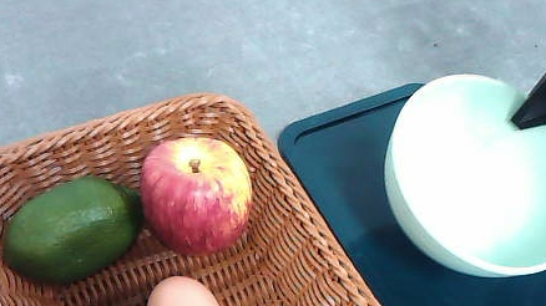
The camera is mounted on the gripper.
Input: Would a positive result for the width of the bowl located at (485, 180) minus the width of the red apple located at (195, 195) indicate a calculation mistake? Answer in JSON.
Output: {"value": "no"}
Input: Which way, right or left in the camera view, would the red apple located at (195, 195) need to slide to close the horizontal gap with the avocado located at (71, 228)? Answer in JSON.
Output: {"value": "left"}
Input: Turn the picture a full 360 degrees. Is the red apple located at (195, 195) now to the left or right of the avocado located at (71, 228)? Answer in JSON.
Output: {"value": "right"}
